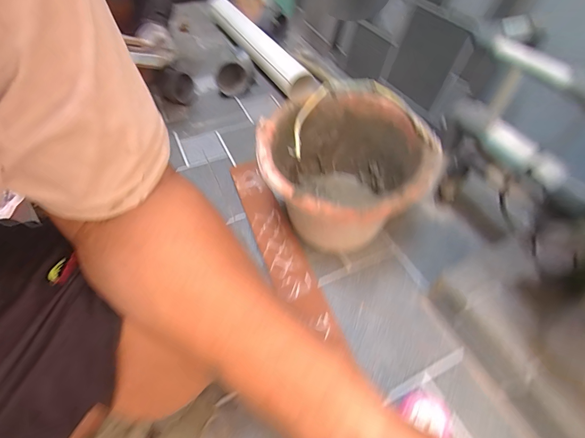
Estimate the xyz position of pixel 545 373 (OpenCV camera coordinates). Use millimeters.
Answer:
(309, 189, 375)

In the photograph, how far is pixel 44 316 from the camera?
0.821 feet

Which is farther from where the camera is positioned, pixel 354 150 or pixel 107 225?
pixel 354 150

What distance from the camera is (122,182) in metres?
0.219

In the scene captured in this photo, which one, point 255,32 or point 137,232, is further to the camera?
point 255,32

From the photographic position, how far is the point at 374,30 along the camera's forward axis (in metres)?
0.867

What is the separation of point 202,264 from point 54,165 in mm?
111

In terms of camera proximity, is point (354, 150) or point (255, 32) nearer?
point (354, 150)

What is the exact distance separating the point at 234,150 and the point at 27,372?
60.0cm

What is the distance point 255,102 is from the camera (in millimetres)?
876

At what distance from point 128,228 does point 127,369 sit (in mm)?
118

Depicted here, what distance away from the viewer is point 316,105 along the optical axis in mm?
577

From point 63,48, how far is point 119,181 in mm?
85

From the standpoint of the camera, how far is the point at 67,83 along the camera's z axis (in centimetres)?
16.7

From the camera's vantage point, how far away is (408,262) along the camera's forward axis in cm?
57.9

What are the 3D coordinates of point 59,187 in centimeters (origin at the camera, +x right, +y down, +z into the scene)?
(-15.5, -2.1, 20.4)

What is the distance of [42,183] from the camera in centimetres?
20.0

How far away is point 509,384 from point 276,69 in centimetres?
87.2

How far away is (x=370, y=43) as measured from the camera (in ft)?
3.053

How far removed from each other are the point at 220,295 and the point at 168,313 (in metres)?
0.038

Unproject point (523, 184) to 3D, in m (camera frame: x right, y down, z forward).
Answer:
(0.359, -0.053, 0.478)

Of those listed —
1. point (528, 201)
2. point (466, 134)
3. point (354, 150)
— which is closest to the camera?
point (528, 201)

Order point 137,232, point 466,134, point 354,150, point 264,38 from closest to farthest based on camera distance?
point 137,232 → point 466,134 → point 354,150 → point 264,38
